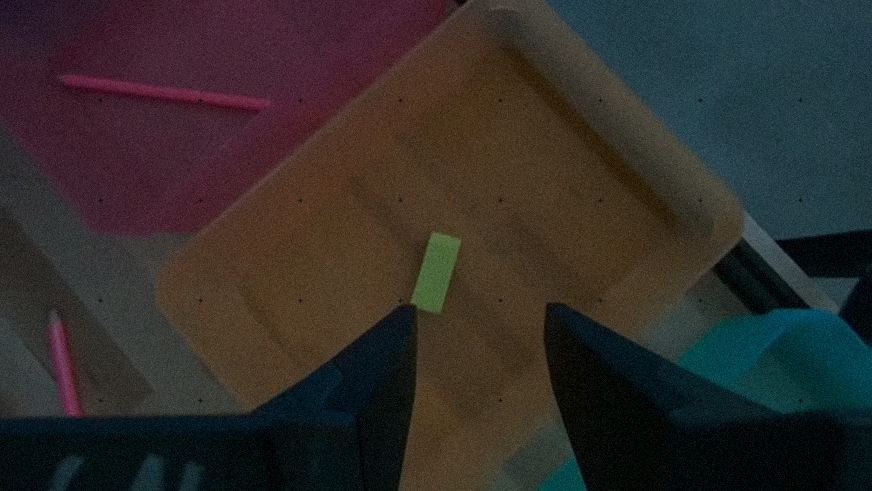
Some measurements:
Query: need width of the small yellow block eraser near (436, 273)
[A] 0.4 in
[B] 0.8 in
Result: B
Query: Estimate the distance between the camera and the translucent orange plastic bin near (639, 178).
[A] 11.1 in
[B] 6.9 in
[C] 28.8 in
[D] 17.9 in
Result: A
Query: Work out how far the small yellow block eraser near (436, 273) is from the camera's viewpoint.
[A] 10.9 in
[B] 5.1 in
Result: A
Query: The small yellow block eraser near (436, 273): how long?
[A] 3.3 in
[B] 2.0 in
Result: B
